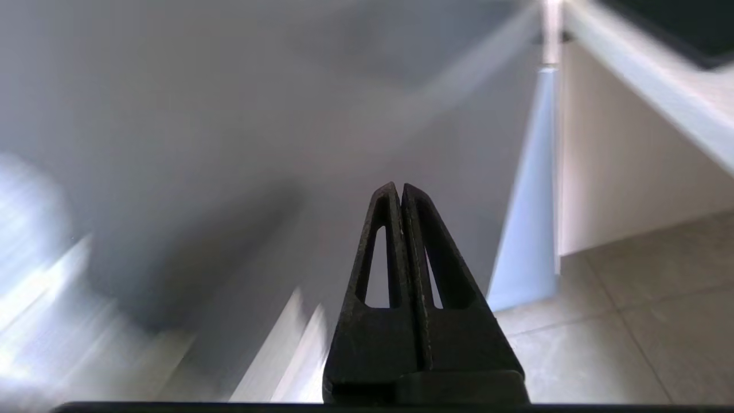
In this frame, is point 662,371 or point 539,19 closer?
point 539,19

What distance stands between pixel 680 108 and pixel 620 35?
0.153 metres

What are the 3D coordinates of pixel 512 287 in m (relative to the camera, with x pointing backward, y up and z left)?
(-1.039, -0.228, -0.408)

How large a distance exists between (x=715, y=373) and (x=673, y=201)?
434 mm

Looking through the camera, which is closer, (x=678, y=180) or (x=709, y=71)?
(x=709, y=71)

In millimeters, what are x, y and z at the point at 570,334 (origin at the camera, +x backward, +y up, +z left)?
(-1068, -373, -591)

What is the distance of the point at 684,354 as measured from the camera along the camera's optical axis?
95.0 centimetres

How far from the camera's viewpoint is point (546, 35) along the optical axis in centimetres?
55.8

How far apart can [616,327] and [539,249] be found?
38.0 centimetres

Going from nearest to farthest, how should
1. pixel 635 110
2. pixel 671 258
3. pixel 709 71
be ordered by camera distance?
1. pixel 709 71
2. pixel 635 110
3. pixel 671 258

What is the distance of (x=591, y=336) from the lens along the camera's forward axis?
3.432 ft

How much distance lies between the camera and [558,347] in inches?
41.58

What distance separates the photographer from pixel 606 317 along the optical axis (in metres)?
1.063

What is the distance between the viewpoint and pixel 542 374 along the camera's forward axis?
1027mm

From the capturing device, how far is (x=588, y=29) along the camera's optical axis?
530 mm

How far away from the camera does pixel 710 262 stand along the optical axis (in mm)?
1067

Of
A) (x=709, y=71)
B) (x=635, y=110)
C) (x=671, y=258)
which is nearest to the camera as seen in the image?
(x=709, y=71)

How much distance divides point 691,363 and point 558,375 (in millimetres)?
316

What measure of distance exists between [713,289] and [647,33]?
3.061 feet

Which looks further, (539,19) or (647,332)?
(647,332)

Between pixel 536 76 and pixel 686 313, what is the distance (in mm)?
886

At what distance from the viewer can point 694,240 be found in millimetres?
1122

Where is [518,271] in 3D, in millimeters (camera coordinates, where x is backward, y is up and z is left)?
(-982, -171, -401)
